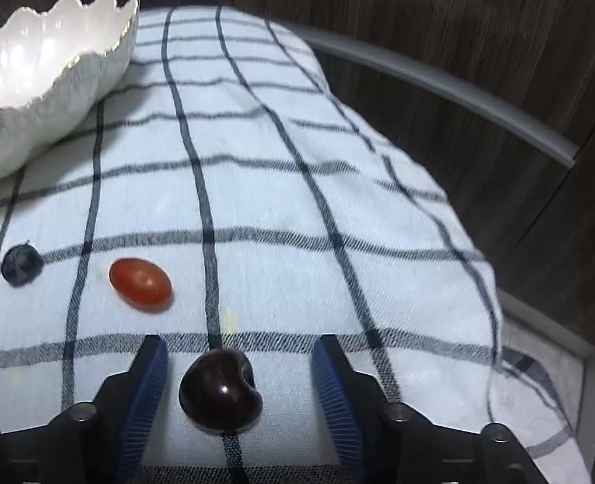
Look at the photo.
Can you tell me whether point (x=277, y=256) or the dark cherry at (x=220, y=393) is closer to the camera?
the dark cherry at (x=220, y=393)
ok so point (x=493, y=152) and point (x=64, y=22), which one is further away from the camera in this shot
point (x=493, y=152)
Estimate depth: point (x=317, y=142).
0.207 m
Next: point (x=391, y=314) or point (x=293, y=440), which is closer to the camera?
point (x=293, y=440)
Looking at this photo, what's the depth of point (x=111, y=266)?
0.137 m
